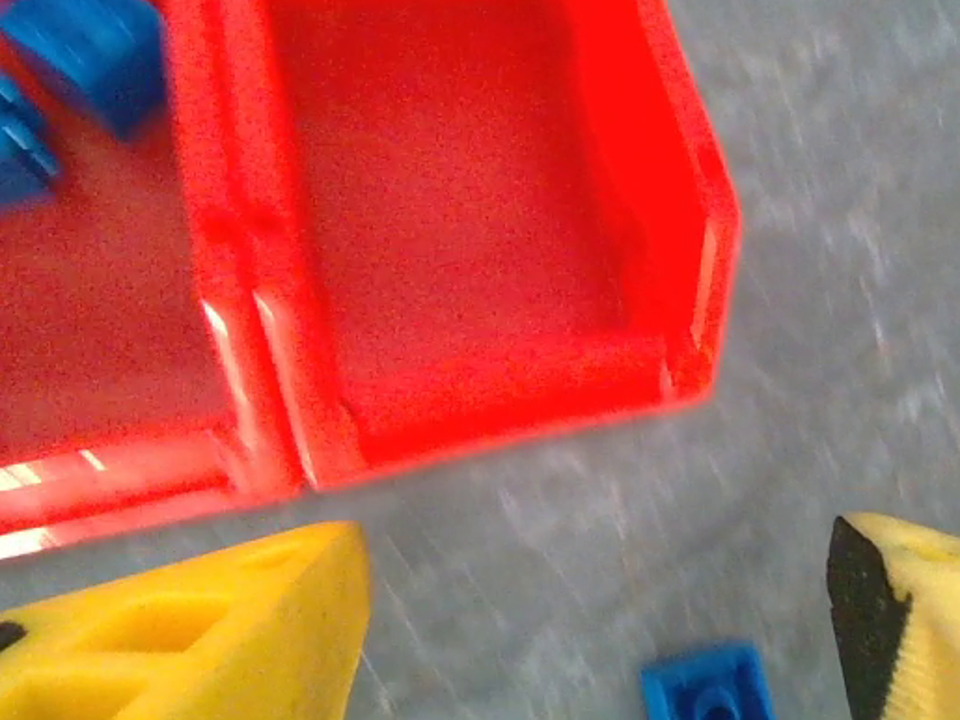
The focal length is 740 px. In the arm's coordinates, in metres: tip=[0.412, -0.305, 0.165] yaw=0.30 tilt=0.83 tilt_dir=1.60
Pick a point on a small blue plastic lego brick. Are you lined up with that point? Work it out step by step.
Small blue plastic lego brick: at (714, 687)
Going straight down, the gripper lands at: (466, 550)
Gap right in the picture: about 0.071 m
Gap up in the picture: about -0.038 m
Picture right, in the arm's axes = (cos(yaw), sin(yaw)) = (cos(0.30), sin(0.30)) = (0.955, 0.296)
Picture up, in the arm's axes = (-sin(yaw), cos(yaw)) = (-0.296, 0.955)
Move = gap right * picture right + gap up * picture up = 0.071 * (0.955, 0.296) + (-0.038) * (-0.296, 0.955) = (0.079, -0.015) m
Goal = tip + move = (0.412, -0.305) + (0.079, -0.015) = (0.491, -0.320) m
Distance to move = sqrt(0.079^2 + (-0.015)^2) = 0.080 m
Lined up (within 0.02 m)? 0.080 >= 0.02, so no
